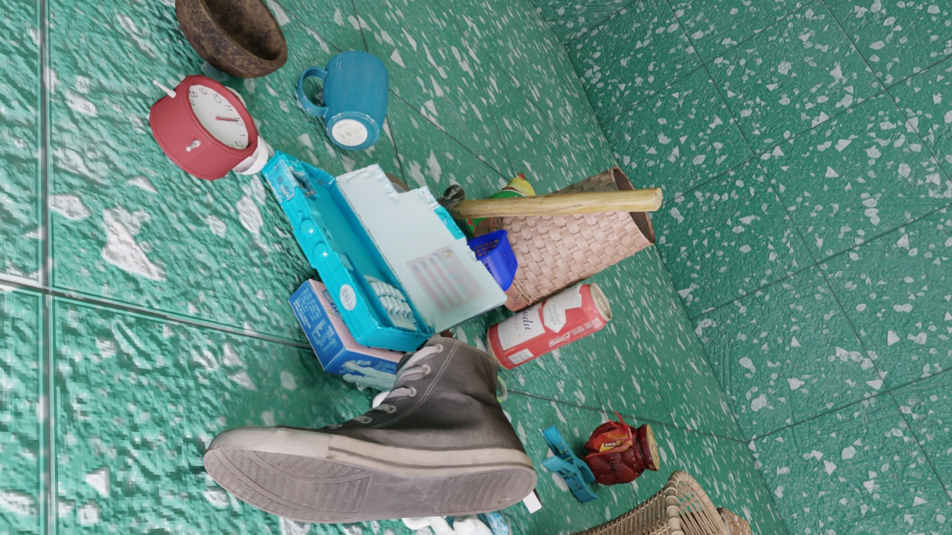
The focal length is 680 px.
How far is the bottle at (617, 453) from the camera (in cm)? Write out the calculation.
Opposite edges: (584, 447), (657, 448)
True size across the line of sight ≈ 11.1 cm
Size in pixels = √((657 − 584)² + (448 − 447)²) = 73 px
Depth = focal length × true size / size in pixels = 680 × 11.1 / 73 = 103.4 cm
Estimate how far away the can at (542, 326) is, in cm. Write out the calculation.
Opposite edges: (488, 350), (606, 298)
True size across the line of sight ≈ 17.5 cm
Size in pixels = √((606 − 488)² + (350 − 298)²) = 129 px
Depth = focal length × true size / size in pixels = 680 × 17.5 / 129 = 92.2 cm
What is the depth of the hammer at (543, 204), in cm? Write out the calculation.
Opposite edges: (451, 208), (661, 200)
True size across the line of sight ≈ 27.1 cm
Size in pixels = √((661 − 451)² + (208 − 200)²) = 210 px
Depth = focal length × true size / size in pixels = 680 × 27.1 / 210 = 87.8 cm
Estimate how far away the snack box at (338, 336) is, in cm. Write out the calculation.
Opposite edges: (290, 296), (392, 386)
True size across the line of sight ≈ 13.1 cm
Size in pixels = √((392 − 290)² + (386 − 296)²) = 136 px
Depth = focal length × true size / size in pixels = 680 × 13.1 / 136 = 65.5 cm
